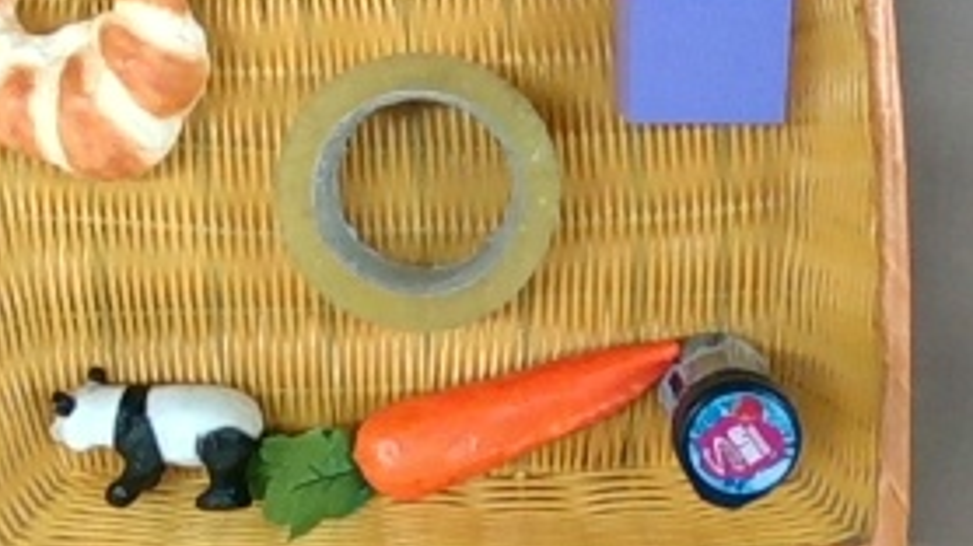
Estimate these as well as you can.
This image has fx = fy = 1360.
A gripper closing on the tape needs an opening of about 0.11 m.
